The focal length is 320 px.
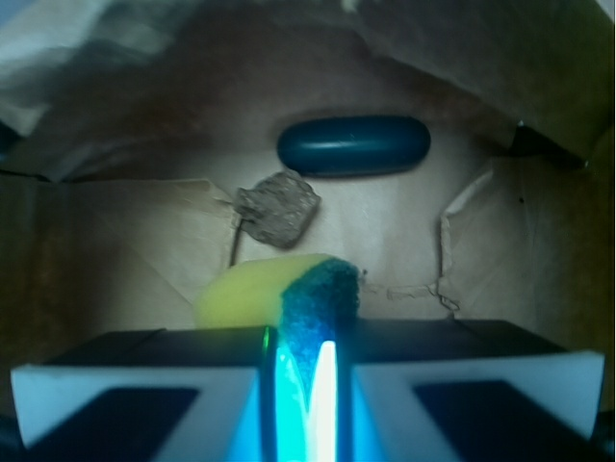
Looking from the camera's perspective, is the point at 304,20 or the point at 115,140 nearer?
the point at 304,20

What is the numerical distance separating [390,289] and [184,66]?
135 millimetres

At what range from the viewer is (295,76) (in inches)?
5.54

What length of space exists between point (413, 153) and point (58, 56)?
139 mm

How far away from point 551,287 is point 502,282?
2.6 centimetres

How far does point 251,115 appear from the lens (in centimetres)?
15.3

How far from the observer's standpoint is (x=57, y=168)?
0.462ft

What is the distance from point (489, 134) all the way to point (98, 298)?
218 millimetres

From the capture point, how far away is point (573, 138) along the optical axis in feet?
0.33

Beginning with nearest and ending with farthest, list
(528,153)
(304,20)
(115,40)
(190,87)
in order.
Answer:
(115,40) < (304,20) < (190,87) < (528,153)

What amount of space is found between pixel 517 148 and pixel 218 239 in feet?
0.53

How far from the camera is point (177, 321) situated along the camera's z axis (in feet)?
0.51

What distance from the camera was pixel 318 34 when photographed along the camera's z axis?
0.12m

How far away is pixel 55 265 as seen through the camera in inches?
6.21

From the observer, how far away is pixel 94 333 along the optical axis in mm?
156

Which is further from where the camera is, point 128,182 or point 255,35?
point 128,182

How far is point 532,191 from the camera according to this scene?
158 millimetres

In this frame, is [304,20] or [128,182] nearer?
[304,20]

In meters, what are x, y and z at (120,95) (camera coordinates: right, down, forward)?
(-0.065, -0.053, 0.117)

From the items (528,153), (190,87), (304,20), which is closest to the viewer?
(304,20)

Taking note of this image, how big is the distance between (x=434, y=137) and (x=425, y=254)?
6.1 cm

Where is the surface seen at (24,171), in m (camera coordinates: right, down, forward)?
(-0.111, -0.026, 0.123)

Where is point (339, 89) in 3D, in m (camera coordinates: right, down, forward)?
(0.022, -0.069, 0.148)
